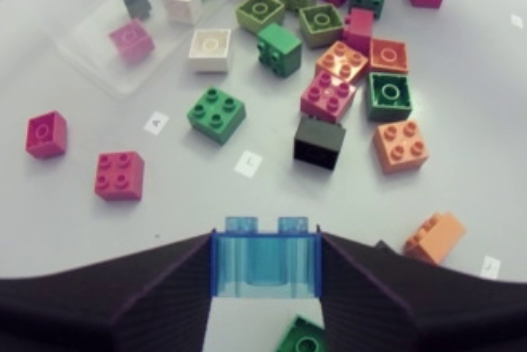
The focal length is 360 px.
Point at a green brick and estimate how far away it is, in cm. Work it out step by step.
Location: (217, 114)
Endpoints: (197, 103), (237, 127)
Span in pixels = sqrt((237 - 197)^2 + (127 - 103)^2) = 47 px
Real span ≈ 3.5 cm
Distance = focal length * real span / span in pixels = 360 * 3.5 / 47 = 26.8 cm
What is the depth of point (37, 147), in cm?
25.9
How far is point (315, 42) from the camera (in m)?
0.300
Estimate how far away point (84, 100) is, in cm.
30.3
